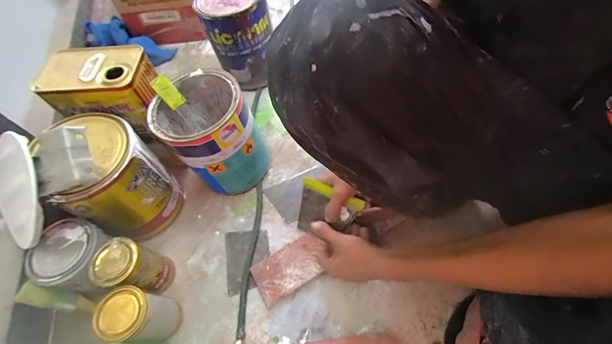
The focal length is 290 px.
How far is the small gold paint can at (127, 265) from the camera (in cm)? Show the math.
Edge pixels: (90, 264), (175, 273)
True size ≈ 14.8 cm
Size in the image = √((175 − 90)² + (273 − 264)²) = 85 px
Depth = focal length × true size / size in the image = 290 × 14.8 / 85 = 50.5 cm
